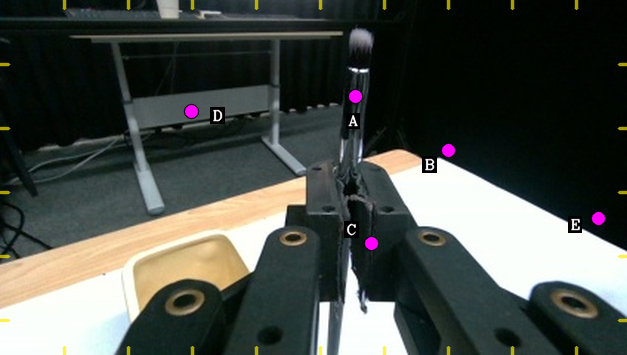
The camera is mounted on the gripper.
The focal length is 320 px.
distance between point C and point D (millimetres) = 1724
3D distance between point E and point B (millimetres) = 565
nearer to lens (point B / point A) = point A
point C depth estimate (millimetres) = 79
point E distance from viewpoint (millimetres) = 869
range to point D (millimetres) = 1640
